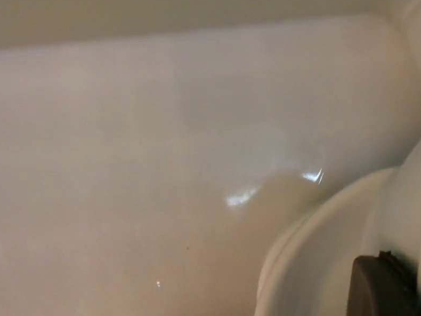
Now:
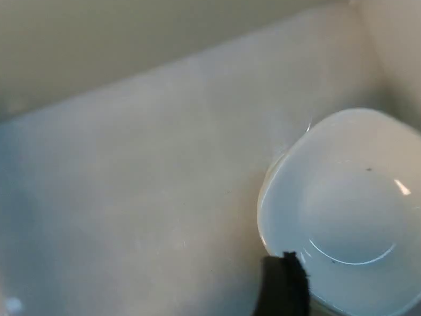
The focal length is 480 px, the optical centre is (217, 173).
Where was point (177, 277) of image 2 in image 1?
out of view
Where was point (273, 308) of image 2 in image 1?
on the gripper
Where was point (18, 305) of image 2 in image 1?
out of view
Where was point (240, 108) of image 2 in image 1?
[224, 128]
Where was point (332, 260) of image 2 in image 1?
out of view
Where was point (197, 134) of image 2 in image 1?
[152, 154]
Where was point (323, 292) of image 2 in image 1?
out of view
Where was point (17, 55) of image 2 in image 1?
out of view
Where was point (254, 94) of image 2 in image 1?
[249, 111]
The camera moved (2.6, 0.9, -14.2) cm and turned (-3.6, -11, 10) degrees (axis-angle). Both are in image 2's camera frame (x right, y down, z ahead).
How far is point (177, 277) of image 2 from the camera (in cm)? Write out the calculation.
Same point in image 1: out of view, so can't triangulate
Depth by eye ≈ 36.5 cm
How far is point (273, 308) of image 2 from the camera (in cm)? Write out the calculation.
Same point in image 1: it moves with the camera, so can't triangulate
Depth by eye ≈ 9.2 cm
